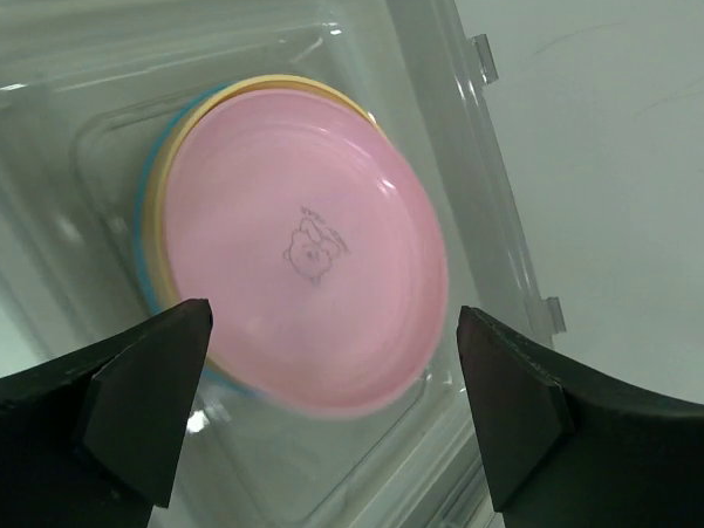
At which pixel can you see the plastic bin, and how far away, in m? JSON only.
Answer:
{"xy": [466, 155], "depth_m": 0.458}

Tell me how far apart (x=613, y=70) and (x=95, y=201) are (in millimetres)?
381

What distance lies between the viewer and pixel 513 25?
0.396 meters

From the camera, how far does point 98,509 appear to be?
8.6cm

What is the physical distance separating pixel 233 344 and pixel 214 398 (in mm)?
62

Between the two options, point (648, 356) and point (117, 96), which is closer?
point (117, 96)

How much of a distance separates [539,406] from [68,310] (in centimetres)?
23.2

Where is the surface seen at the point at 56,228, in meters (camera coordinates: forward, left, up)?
(0.229, 0.149, 0.018)

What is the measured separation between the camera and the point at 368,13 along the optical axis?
35.9cm

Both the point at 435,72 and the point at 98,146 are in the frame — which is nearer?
the point at 98,146

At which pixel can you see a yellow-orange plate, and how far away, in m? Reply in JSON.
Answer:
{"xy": [280, 86], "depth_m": 0.272}

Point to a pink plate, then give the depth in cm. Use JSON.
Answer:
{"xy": [302, 247], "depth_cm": 28.2}

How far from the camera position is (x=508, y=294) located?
502mm

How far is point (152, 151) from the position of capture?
255mm

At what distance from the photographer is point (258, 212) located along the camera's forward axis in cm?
26.6

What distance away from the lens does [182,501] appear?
0.267 metres

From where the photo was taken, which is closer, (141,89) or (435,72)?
(141,89)

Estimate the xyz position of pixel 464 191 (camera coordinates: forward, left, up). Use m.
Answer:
(0.456, -0.111, 0.072)

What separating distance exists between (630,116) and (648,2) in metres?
0.080

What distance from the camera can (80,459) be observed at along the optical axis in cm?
8.0
